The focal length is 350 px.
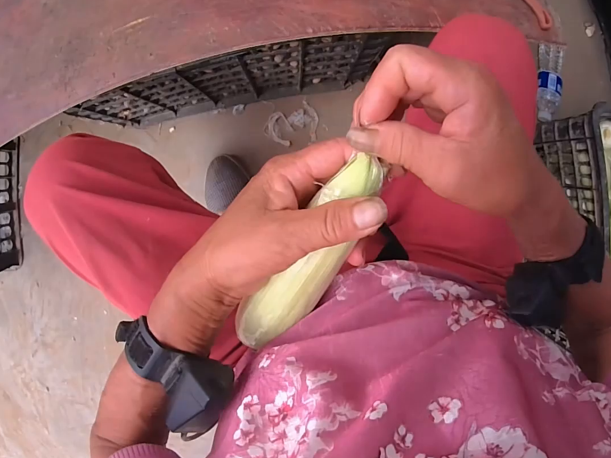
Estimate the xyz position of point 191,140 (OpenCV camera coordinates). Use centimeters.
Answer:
(-21.5, -17.3, 62.7)

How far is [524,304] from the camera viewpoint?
0.20 meters

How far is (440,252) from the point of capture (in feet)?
1.13

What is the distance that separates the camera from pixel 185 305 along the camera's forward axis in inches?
8.21

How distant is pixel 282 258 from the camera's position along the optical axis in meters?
0.18

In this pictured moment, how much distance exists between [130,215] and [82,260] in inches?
2.44

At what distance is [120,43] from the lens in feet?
1.07

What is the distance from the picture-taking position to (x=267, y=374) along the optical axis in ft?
0.68

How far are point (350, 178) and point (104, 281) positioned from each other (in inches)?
9.53

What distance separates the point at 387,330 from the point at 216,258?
117 mm

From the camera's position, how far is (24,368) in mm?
691

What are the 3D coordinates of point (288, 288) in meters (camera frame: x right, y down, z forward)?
(-0.012, 0.039, 0.232)

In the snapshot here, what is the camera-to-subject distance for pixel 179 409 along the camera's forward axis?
205 millimetres

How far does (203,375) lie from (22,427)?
1.12m

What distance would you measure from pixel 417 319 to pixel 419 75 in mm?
154

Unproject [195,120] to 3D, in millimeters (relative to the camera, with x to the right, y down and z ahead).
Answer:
(-209, -210, 624)

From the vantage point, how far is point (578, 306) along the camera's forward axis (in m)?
0.21
